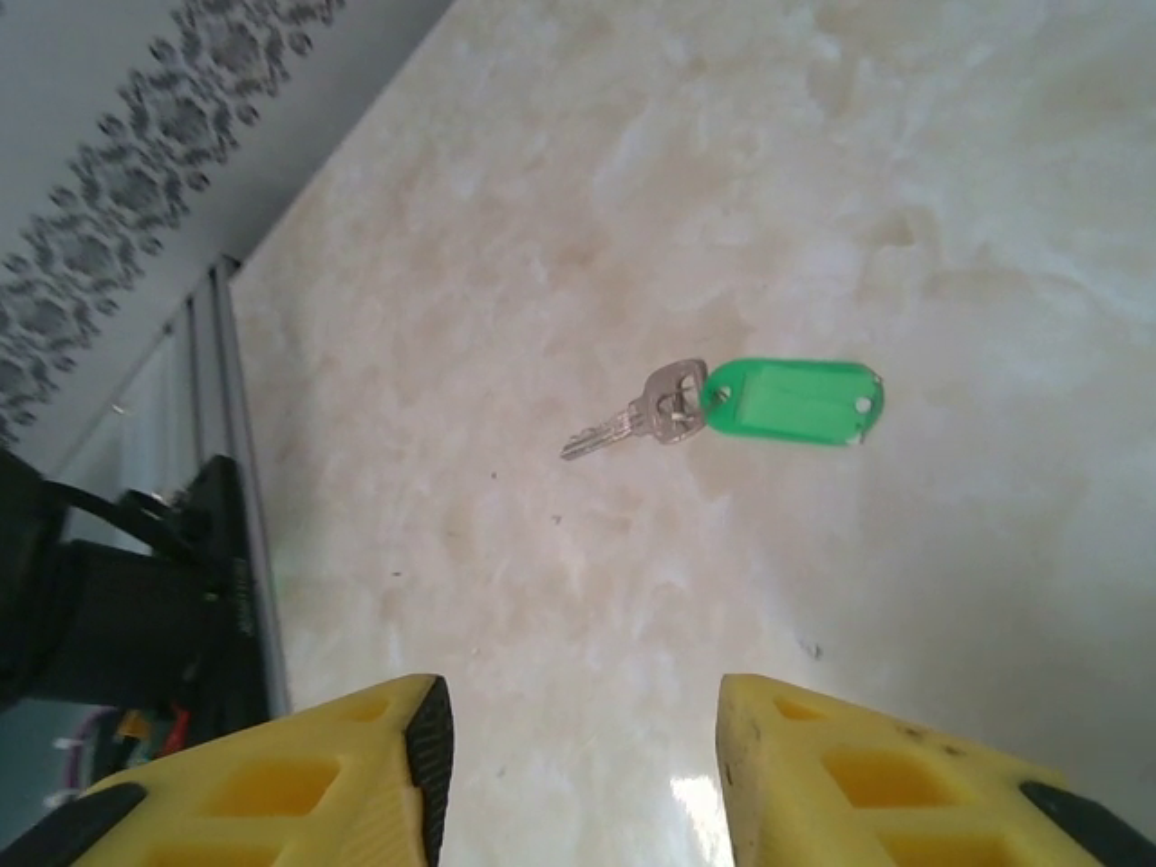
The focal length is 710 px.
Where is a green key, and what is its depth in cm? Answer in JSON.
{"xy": [772, 398], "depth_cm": 18.8}
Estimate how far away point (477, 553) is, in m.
0.236
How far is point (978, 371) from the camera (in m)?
0.160
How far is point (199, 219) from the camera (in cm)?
49.9
